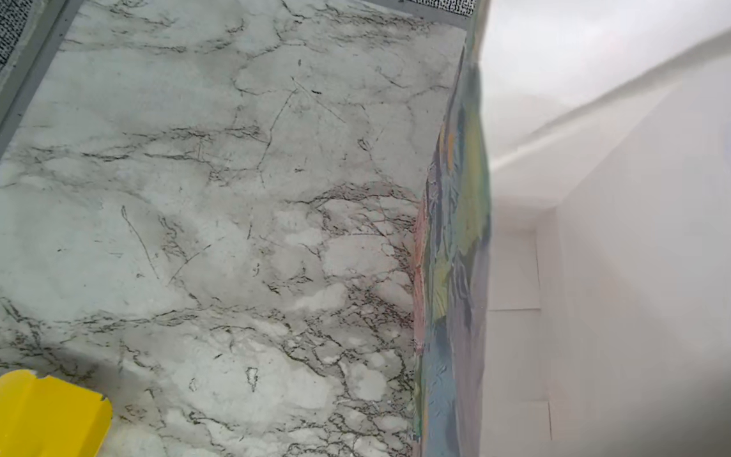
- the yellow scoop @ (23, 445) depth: 32 centimeters.
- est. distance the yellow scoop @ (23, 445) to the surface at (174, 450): 8 centimeters.
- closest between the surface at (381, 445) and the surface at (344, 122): The surface at (381, 445).
